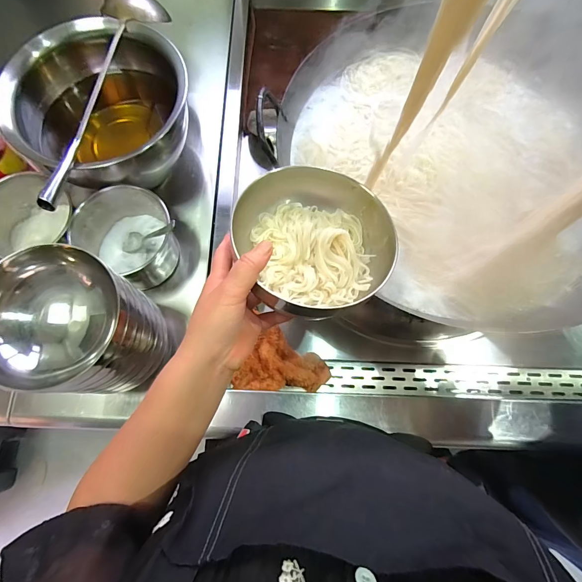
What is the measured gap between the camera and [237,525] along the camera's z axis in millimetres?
204

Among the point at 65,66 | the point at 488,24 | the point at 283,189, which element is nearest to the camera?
the point at 488,24

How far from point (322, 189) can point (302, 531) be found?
0.962 feet

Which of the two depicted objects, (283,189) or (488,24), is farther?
(283,189)

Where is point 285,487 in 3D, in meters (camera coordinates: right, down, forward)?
(-0.005, 0.139, 0.230)

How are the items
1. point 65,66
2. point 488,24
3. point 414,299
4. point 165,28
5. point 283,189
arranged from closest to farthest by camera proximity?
point 488,24 → point 283,189 → point 414,299 → point 65,66 → point 165,28

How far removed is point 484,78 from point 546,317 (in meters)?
0.392

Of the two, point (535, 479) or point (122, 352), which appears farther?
point (535, 479)

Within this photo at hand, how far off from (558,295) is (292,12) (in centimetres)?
83.7

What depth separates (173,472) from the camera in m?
0.280

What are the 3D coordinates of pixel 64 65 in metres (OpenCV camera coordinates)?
(-0.355, -0.352, 0.513)

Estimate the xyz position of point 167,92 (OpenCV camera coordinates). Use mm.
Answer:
(-217, -344, 584)

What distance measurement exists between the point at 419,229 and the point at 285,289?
257 millimetres

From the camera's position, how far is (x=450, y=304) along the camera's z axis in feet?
1.503

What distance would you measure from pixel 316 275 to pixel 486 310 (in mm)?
260

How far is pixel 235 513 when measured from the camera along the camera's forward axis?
213 millimetres

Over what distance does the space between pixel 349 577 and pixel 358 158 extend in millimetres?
494

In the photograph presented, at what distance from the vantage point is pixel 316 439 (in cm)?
30.8

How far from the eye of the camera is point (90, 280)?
13.90 inches

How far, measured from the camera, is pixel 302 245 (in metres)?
0.349

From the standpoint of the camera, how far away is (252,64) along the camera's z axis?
2.587 feet

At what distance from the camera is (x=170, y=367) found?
0.269 m
